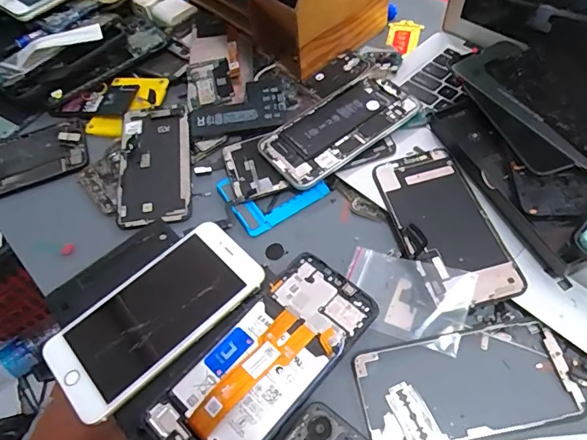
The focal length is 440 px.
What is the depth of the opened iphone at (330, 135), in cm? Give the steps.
Edges: (275, 169), (402, 89)
Real size across the view ≈ 14.2 cm
Size in pixels = √((402 - 275)² + (169 - 89)²) = 150 px
Distance from the camera = focal length · real size / size in pixels = 440 · 14.2 / 150 = 41.7 cm
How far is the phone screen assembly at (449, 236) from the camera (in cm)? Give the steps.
Edges: (399, 158), (486, 302)
Real size across the view ≈ 13.5 cm
Size in pixels = √((486 - 399)² + (302 - 158)²) = 168 px
Distance from the camera = focal length · real size / size in pixels = 440 · 13.5 / 168 = 35.4 cm
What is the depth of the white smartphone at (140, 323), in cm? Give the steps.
Edges: (63, 391), (237, 242)
Real size across the view ≈ 17.0 cm
Size in pixels = √((237 - 63)² + (391 - 242)²) = 229 px
Distance from the camera = focal length · real size / size in pixels = 440 · 17.0 / 229 = 32.7 cm
